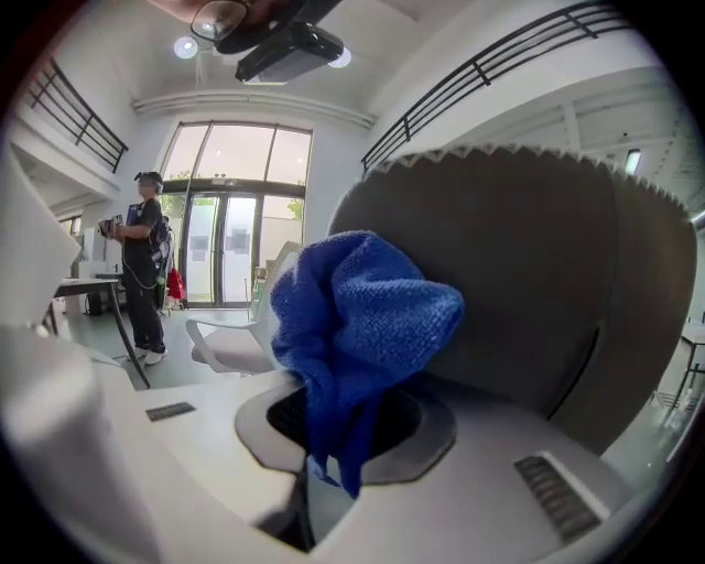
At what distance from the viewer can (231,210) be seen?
3.028 m

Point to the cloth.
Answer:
(362,315)

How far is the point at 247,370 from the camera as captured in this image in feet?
1.851

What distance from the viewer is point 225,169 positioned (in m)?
2.843

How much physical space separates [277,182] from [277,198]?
1.370 feet

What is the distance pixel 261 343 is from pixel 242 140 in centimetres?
502.2

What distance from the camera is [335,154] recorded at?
3606 mm

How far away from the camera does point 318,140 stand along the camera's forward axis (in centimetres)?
343.4

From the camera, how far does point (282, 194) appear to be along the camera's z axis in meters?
3.431

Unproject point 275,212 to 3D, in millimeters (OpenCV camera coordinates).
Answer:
(-1798, -1544, 3445)

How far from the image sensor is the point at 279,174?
3369 mm

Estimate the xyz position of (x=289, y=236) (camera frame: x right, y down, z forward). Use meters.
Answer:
(-1.492, -0.986, 3.589)

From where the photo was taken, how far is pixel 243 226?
316.3 centimetres

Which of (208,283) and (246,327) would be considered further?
(208,283)

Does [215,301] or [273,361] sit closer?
[273,361]

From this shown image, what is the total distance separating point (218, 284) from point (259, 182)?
2473 mm

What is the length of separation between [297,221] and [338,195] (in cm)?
116.6
